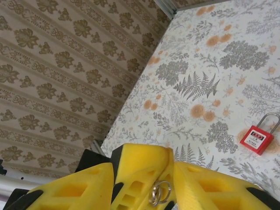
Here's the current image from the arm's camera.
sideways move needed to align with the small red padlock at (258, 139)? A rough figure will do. Right: 23 cm.
